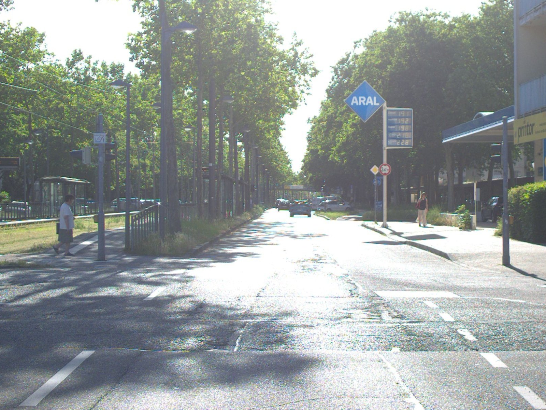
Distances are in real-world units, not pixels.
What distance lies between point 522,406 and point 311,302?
8059 millimetres

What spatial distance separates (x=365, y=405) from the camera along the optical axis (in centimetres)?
838

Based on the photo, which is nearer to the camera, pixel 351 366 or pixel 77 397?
pixel 77 397

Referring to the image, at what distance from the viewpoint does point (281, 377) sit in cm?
965

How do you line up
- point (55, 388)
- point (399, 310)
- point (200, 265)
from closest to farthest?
1. point (55, 388)
2. point (399, 310)
3. point (200, 265)

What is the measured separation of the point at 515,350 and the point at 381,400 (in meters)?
3.24

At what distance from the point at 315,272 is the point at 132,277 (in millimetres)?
3901

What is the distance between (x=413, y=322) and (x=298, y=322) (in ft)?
4.49

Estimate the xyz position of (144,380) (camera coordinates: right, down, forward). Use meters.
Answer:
(-1.03, 1.39, 9.35)

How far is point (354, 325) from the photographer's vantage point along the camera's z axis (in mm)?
13282

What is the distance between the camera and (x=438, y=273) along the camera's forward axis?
24.1 m

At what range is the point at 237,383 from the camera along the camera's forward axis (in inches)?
364

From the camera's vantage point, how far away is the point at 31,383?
29.9 ft

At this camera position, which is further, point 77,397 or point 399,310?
point 399,310

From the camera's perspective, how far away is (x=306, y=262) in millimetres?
26725

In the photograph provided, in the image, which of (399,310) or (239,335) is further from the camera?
(399,310)

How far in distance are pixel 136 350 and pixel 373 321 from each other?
3681mm

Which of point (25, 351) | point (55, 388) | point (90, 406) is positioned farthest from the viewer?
point (25, 351)

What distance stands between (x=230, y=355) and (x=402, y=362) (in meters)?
1.62

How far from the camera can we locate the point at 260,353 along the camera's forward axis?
11.0m

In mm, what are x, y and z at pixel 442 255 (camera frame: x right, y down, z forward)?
(4424, 1321, 30537)

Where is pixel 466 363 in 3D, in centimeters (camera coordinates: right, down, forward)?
(173, 140, 1043)

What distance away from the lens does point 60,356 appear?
10641 mm
